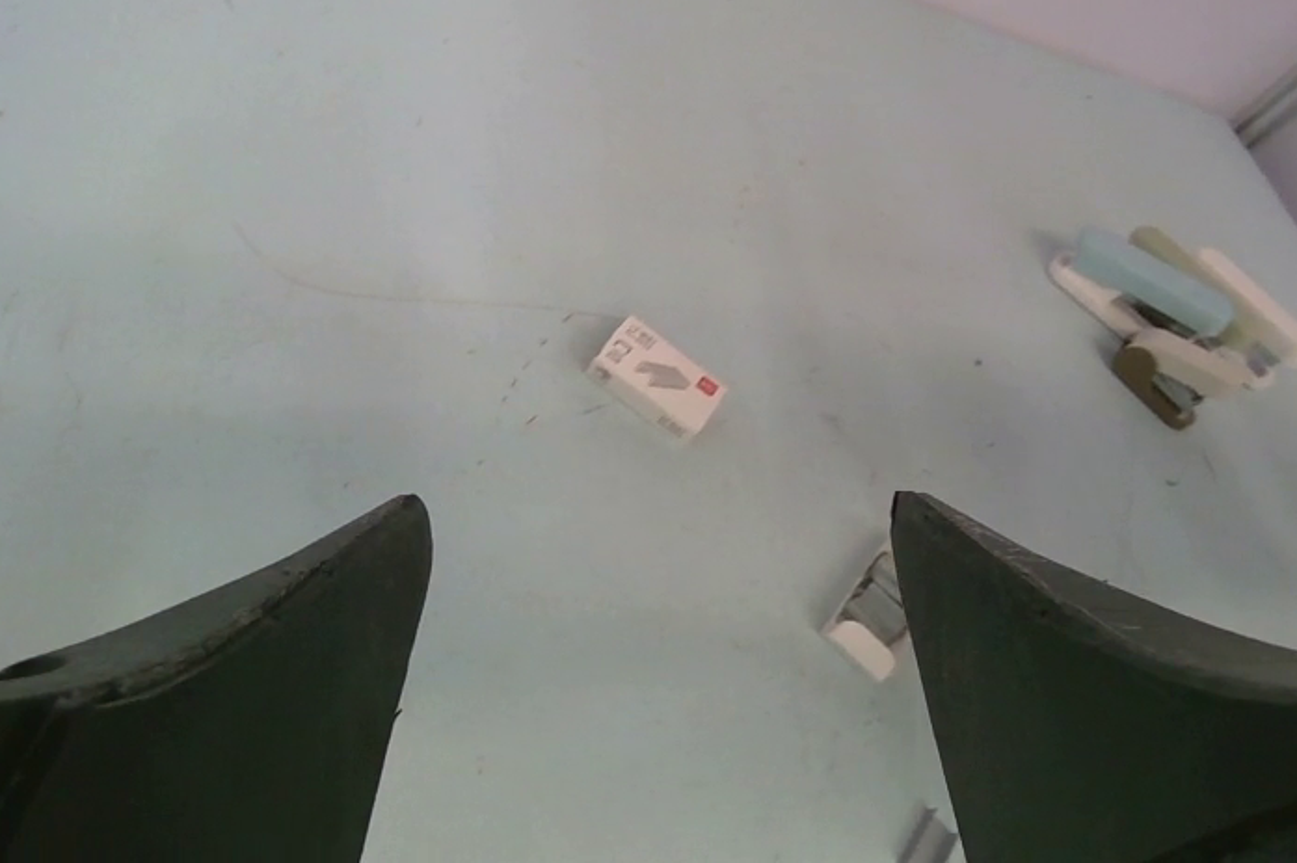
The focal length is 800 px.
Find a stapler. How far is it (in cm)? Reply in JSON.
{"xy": [1208, 333], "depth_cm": 50.1}
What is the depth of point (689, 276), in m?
0.41
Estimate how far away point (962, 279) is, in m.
0.50
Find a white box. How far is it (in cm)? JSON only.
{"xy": [639, 369], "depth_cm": 33.9}
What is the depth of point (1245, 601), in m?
0.45
